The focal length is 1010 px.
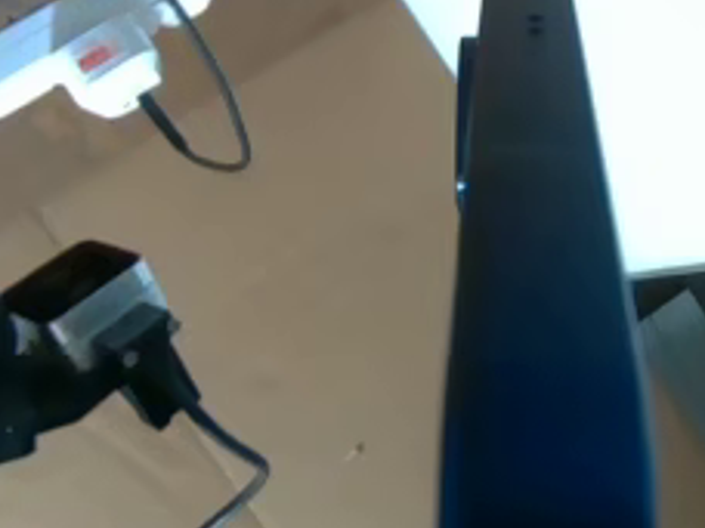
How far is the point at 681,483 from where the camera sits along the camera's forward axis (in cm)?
99.9

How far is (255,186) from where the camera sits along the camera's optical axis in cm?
101.6

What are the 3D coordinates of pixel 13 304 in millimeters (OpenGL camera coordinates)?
(-111, -14, -358)

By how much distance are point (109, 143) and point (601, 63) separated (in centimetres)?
45.0

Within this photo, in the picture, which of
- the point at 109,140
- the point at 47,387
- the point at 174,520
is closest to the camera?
the point at 47,387

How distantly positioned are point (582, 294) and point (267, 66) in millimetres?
979

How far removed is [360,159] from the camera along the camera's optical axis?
1.023 meters

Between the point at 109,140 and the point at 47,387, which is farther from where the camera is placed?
the point at 109,140

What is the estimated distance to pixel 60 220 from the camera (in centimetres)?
100.4

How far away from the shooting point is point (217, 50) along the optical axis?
866mm

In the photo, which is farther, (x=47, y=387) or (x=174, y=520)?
(x=174, y=520)

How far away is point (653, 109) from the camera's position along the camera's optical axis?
694mm

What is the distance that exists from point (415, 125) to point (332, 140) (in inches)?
3.37

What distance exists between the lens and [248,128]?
3.356 ft

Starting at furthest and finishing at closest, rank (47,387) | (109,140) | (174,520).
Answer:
(174,520) → (109,140) → (47,387)

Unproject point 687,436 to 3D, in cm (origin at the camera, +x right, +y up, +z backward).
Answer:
(35.1, -18.1, -100.6)

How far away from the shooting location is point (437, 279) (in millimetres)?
1011

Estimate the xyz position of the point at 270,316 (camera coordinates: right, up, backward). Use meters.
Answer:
(-0.075, -0.052, -0.999)

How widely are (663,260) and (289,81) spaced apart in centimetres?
41.8

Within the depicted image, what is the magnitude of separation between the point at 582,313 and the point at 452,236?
0.955m

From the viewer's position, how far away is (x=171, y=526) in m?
0.993

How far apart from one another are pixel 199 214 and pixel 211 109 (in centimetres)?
10.3
